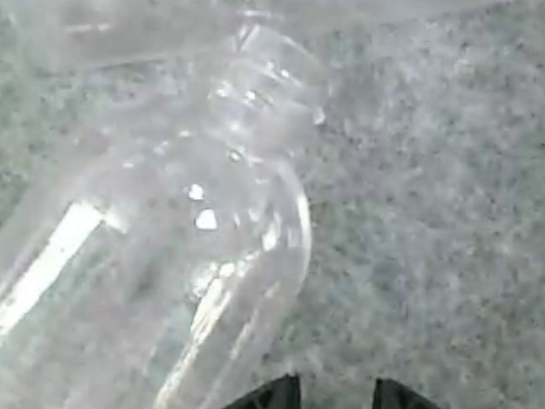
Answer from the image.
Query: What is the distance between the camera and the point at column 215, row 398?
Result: about 13.6 cm
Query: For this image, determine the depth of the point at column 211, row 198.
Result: about 14.2 cm
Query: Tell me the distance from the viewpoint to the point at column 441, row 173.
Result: about 14.0 cm
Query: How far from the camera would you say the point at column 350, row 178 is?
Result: about 14.1 cm
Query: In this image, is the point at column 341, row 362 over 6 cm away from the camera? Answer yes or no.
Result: yes
